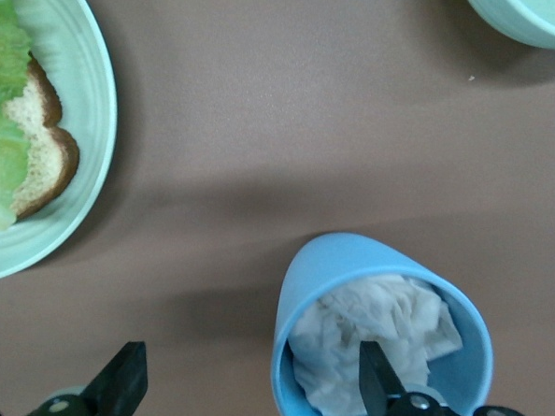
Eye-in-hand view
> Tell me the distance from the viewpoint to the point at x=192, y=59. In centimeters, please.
~20.7 cm
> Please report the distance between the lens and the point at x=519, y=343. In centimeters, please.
~24.1 cm
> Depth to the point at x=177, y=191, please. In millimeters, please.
~218 mm
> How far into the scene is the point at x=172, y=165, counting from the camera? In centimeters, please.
~21.6 cm
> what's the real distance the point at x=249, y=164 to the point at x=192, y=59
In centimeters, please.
~6.7 cm
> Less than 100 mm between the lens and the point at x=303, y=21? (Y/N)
N
